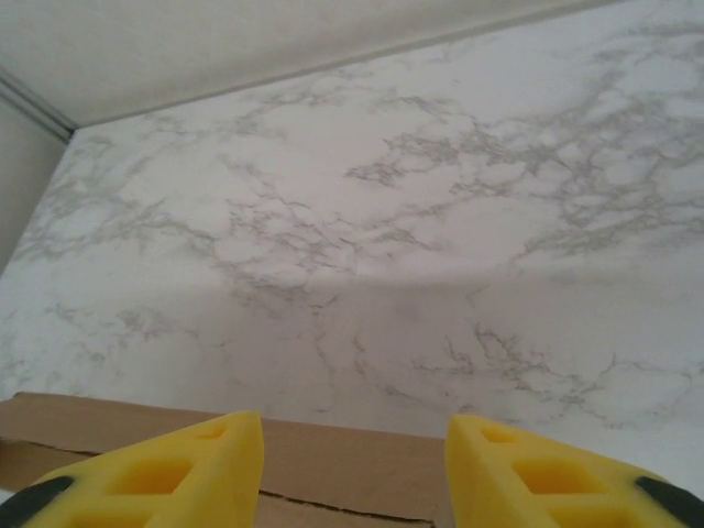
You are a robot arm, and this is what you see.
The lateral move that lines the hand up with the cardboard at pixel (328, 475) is 9 millimetres to the left.
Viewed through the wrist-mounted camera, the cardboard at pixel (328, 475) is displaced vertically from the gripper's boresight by 56 millimetres down.
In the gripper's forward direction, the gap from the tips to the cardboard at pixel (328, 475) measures 36 millimetres.
